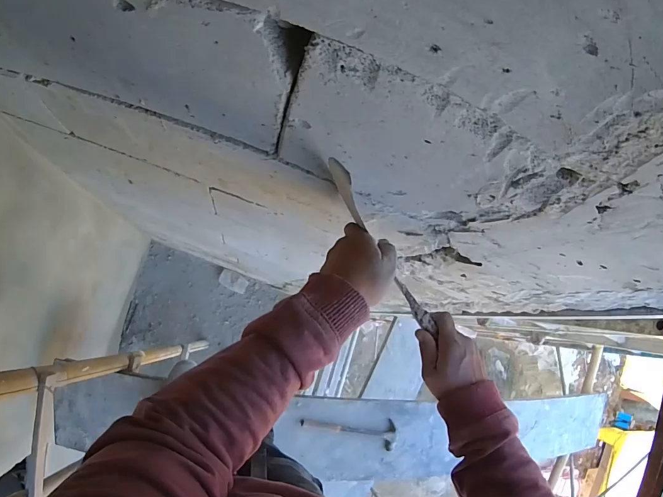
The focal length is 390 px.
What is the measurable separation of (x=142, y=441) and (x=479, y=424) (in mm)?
330

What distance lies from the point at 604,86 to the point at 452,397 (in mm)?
349

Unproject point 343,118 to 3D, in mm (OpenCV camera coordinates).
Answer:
(9, -100, 286)

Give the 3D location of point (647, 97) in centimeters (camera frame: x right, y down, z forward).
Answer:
(16.3, -8.0, 13.9)

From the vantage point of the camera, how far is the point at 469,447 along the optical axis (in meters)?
0.361

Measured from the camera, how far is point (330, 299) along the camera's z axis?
1.131ft

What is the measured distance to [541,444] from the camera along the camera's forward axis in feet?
4.707

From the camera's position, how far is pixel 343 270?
0.395m

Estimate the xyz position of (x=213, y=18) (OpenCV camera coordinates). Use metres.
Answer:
(-0.075, -0.148, 0.208)

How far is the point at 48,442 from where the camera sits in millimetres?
618

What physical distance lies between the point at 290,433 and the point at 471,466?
2.951 feet

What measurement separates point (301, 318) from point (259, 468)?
0.340 m

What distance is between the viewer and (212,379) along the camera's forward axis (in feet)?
0.960

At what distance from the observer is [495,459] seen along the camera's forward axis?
0.339 m

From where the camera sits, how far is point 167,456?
21.6 cm

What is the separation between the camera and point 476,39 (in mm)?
166
